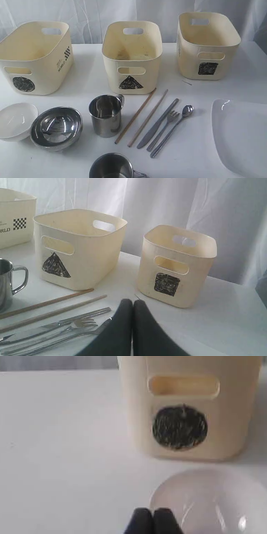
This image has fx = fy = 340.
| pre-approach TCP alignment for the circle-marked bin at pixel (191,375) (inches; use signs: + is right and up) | 1.8, 0.5 |
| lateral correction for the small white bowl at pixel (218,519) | right |
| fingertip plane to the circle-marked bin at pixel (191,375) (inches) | 10.4 |
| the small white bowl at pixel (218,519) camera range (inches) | 13.7 |
